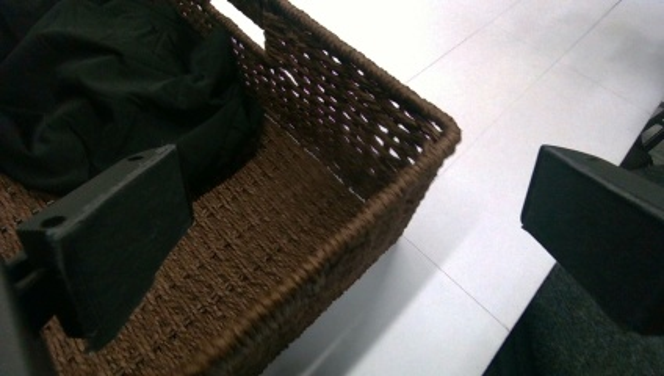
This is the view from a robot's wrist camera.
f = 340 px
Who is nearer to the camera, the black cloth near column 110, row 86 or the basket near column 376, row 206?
The basket.
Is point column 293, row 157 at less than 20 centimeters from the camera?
No.
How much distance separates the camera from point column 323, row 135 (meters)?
0.254 meters.
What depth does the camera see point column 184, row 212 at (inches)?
3.3 inches.
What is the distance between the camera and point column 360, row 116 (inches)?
8.1 inches.
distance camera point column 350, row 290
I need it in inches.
9.2 inches.
